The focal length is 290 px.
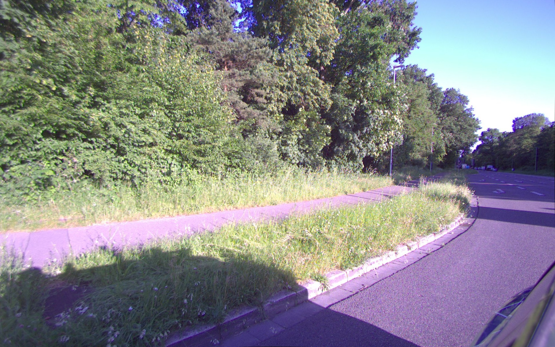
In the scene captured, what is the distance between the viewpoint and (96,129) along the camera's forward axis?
705 centimetres

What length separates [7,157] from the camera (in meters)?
6.48

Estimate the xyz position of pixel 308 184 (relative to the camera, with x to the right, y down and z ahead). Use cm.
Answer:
(149, 57, 1219)

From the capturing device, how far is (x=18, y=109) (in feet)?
20.1

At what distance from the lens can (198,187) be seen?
8866 mm

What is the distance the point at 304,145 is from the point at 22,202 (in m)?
11.2

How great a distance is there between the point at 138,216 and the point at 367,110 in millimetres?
14200

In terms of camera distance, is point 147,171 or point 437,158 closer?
point 147,171

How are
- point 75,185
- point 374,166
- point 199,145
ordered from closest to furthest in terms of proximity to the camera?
point 75,185 < point 199,145 < point 374,166

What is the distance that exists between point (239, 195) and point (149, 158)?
9.40 feet

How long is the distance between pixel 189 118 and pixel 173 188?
99.3 inches

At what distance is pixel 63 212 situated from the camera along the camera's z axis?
646 centimetres

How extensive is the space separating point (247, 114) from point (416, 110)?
41.9 metres

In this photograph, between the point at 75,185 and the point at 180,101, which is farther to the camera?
the point at 180,101

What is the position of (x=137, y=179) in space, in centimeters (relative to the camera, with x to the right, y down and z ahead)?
(-363, 24, 763)

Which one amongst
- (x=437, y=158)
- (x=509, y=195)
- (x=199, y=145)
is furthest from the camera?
(x=437, y=158)

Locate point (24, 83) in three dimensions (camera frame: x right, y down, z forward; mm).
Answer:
(-5429, -1817, 6251)

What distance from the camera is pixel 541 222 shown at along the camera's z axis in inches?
314

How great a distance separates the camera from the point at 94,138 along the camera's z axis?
24.3 feet

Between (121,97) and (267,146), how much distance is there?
21.0 ft

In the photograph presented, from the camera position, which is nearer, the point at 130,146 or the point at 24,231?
the point at 24,231

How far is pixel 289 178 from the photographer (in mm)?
11739

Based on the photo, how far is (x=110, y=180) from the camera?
25.4 ft
